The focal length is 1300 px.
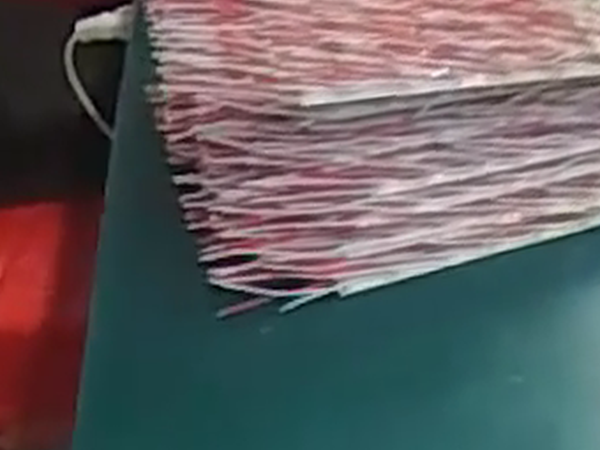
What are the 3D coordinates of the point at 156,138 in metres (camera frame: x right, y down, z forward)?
(-0.055, -0.033, 0.506)

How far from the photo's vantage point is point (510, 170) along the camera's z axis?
0.451 m

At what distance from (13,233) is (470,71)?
48.4cm

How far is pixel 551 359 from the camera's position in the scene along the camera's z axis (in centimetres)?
40.4

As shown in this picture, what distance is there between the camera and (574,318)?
429mm

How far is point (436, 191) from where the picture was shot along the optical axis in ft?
1.467

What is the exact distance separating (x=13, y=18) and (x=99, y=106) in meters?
0.197

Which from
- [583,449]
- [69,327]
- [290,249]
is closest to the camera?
[583,449]

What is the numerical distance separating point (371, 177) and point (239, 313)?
65 mm

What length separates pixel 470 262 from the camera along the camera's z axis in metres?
0.446

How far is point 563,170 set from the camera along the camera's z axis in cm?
45.2

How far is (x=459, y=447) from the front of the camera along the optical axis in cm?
38.2

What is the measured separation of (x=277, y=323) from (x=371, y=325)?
1.24 inches

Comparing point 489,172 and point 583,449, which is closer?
point 583,449

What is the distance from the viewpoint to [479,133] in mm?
449

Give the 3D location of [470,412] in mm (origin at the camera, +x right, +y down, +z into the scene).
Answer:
(52, 57, 393)

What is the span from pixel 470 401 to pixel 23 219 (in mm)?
525

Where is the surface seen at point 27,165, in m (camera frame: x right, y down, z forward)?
(-0.192, -0.042, 0.939)

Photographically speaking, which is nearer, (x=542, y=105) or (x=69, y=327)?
(x=542, y=105)

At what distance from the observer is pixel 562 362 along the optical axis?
40.1 cm

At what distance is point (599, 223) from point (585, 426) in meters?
0.102

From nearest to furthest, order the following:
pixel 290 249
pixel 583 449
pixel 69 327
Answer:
pixel 583 449 → pixel 290 249 → pixel 69 327

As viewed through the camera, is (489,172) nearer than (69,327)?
Yes
